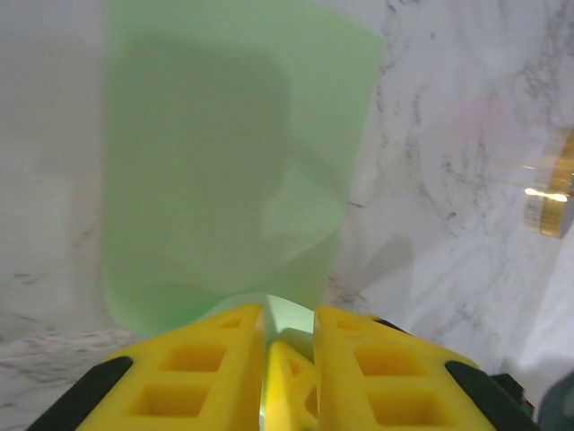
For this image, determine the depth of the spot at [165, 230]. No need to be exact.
Approx. 11 centimetres.

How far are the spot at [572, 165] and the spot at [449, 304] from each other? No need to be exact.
Approx. 29 centimetres.

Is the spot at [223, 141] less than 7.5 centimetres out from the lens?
No.

